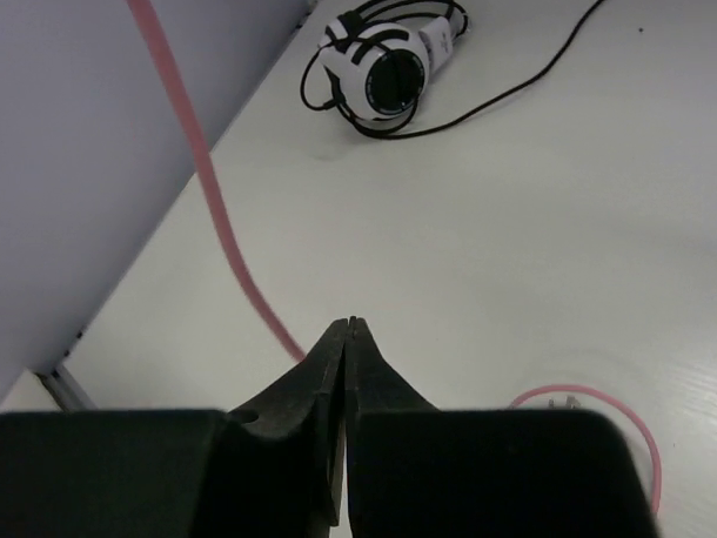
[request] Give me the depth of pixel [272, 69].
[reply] 0.722 meters or so.
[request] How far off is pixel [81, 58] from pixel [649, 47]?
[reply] I get 0.652 meters.
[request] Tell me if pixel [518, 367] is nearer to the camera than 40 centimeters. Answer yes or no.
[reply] Yes
